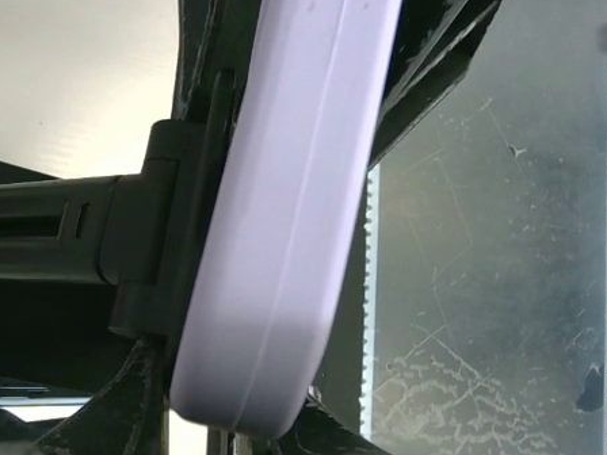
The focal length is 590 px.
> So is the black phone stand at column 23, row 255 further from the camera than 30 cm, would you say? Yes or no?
No.
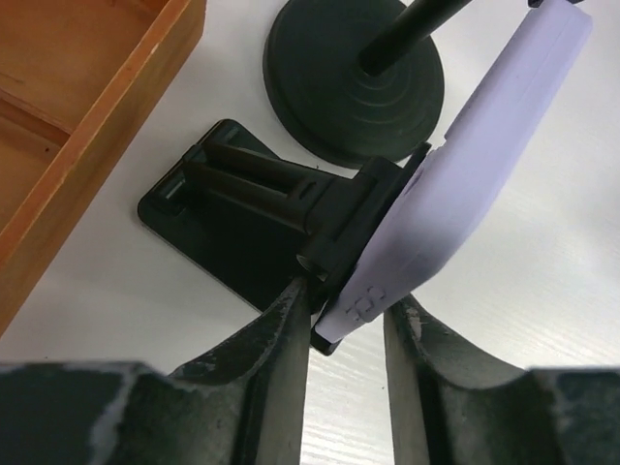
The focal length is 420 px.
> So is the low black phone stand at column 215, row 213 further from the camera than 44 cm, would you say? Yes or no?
No.
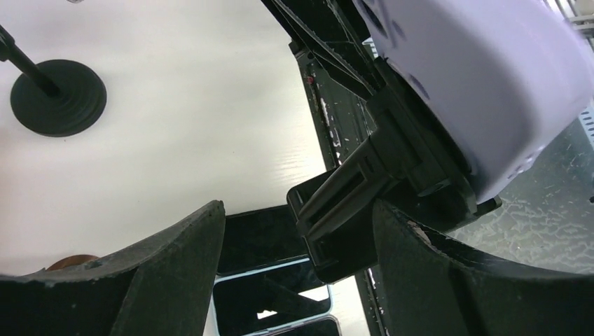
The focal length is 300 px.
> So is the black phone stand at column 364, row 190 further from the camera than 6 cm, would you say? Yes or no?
Yes.
